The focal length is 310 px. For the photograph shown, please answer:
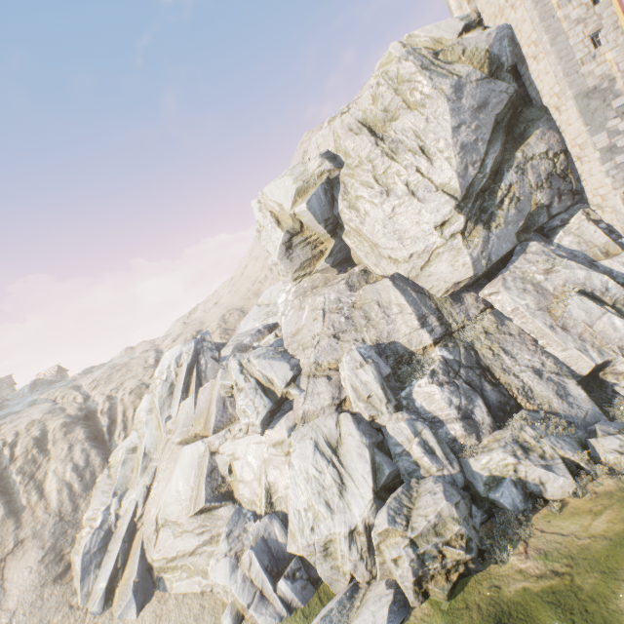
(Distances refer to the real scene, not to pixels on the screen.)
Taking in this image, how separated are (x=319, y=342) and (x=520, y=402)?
431 inches

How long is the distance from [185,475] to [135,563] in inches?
185

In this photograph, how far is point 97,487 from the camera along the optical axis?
76.8 ft

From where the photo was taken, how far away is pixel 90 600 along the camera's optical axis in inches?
639

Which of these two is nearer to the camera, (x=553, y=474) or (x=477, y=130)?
(x=553, y=474)

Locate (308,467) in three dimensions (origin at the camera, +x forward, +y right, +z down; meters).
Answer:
(14.88, -0.16, 7.42)

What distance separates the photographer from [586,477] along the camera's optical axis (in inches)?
439

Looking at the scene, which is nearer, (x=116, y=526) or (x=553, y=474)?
(x=553, y=474)

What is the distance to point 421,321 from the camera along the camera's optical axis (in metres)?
17.8

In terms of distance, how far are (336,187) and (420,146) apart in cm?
616

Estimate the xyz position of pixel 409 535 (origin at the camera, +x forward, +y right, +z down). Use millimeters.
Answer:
(10680, 3321, 7659)

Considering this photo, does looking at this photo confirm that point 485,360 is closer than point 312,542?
No

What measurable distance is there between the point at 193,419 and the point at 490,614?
18437mm

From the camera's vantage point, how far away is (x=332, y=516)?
13.0 metres

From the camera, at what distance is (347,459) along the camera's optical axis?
1447cm

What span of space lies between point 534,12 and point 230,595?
31464 millimetres

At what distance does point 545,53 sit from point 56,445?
44939 millimetres

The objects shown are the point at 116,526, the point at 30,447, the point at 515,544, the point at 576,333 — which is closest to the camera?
the point at 515,544

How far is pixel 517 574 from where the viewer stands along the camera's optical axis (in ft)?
31.6

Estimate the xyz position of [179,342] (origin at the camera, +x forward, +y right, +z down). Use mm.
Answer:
(44531, -18856, 4384)

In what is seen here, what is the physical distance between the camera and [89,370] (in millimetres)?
55969

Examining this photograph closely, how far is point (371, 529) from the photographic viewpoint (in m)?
12.3

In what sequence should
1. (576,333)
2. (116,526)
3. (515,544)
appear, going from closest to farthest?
1. (515,544)
2. (576,333)
3. (116,526)
